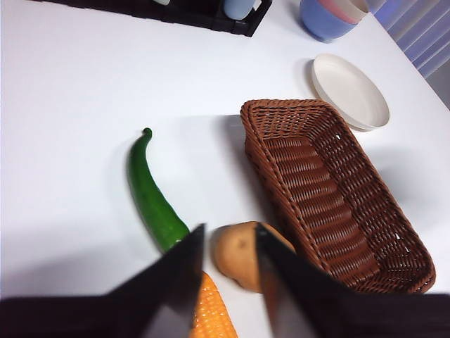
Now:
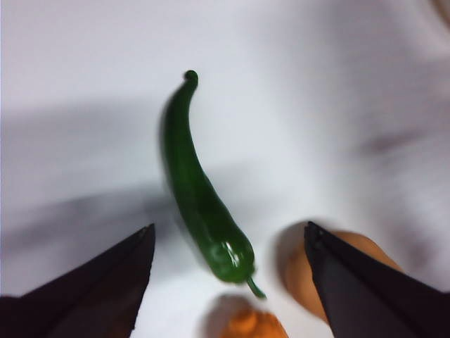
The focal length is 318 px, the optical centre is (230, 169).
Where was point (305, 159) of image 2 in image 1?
[229, 187]
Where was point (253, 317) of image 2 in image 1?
hidden
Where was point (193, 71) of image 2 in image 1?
[149, 128]
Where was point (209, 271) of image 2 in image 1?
hidden
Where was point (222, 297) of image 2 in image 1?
hidden
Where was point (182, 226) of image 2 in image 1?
[140, 227]
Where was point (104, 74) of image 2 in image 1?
[87, 128]
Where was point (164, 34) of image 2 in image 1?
[129, 107]
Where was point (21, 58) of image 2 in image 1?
[29, 115]
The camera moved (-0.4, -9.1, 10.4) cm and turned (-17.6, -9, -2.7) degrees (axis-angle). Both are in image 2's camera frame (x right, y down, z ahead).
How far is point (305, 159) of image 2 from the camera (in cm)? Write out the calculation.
Same point in image 1: (229, 187)
Lens distortion: small
Without the rotation = (229, 187) rotated by (17.6, 9, 2.7) degrees = (282, 88)
Shift in y = 88 - 159 = -71 px
Pixels from centre = 88 - 169 = -81 px
Depth = (focal length * move down - pixels from centre * move ahead) / shift = (318 * (-9.1) - (-81) * 10.4) / (-71) = (-2893.8 - (-842.4)) / (-71) = -2051.4 / (-71) = 28.9 cm
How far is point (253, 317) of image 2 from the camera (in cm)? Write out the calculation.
Same point in image 1: hidden, so can't triangulate
Estimated depth: about 20.6 cm
